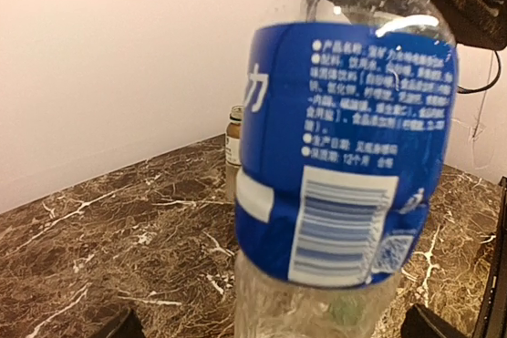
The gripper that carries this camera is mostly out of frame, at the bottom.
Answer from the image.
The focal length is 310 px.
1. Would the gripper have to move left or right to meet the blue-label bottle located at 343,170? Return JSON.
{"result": "right"}
